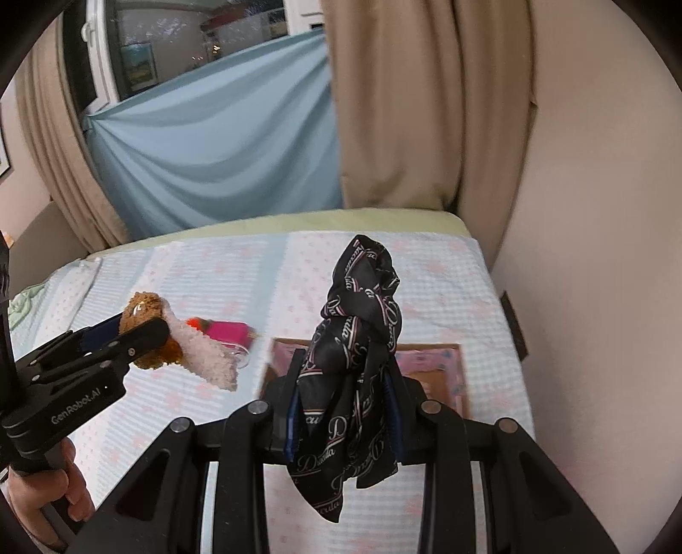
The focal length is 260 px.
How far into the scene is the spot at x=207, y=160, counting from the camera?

approx. 86.3 centimeters

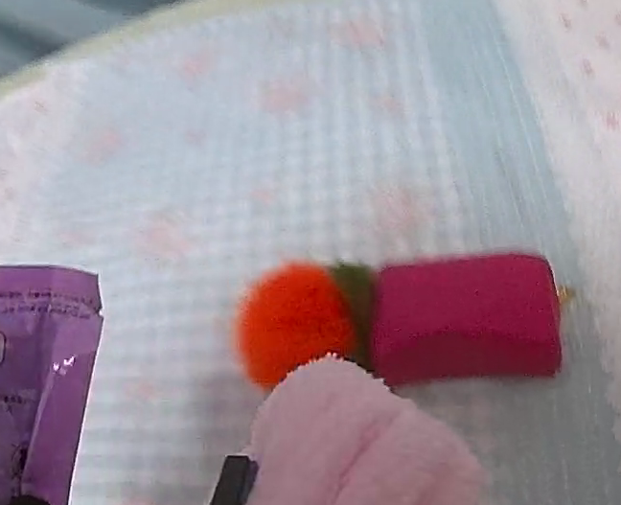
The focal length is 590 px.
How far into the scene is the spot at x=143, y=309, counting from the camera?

approx. 39.1 centimeters

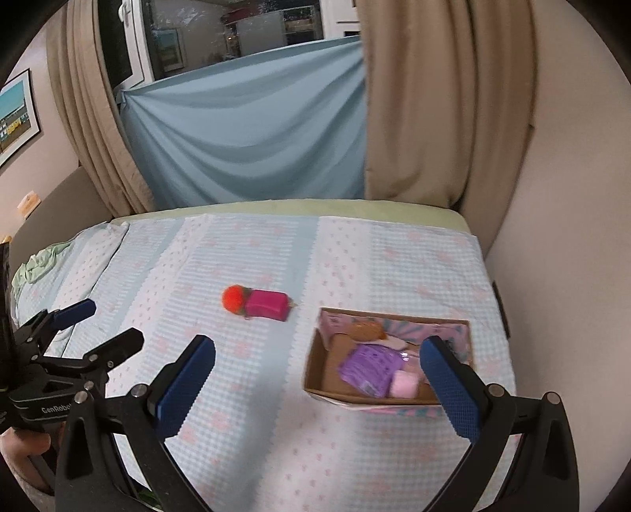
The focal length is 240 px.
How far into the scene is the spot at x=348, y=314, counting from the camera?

approx. 45.8 centimeters

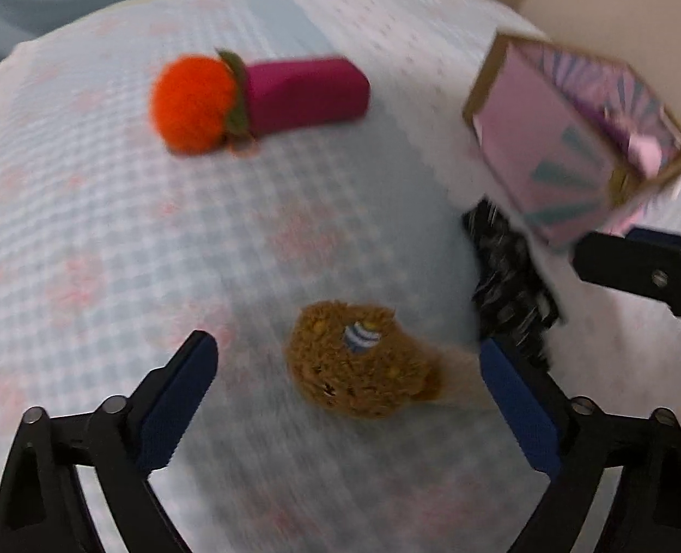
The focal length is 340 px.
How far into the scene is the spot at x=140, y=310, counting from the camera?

approx. 17.4 centimeters

